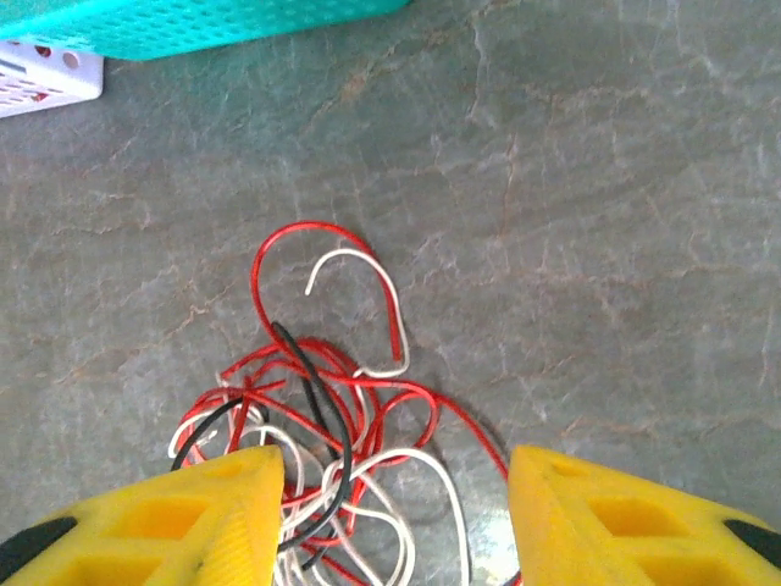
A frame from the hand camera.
To find the white basket at (42,78) in a copy of this photo rotated 180 degrees, should you look on the left or right?
Answer: right
Turning the camera which way, right or left, would succeed in moving the white basket at (42,78) toward the centre of the frame?
Answer: left
